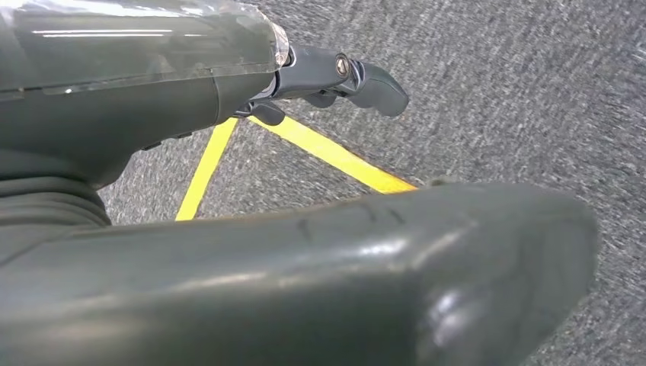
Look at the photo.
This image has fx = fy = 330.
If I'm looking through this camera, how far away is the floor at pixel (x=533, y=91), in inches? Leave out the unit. 8.1
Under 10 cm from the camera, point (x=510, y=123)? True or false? false
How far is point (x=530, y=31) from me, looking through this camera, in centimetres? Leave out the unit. 20.3
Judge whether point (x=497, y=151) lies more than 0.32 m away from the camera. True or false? false
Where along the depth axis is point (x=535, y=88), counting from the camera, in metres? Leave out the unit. 0.206
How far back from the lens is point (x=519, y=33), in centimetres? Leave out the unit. 20.5
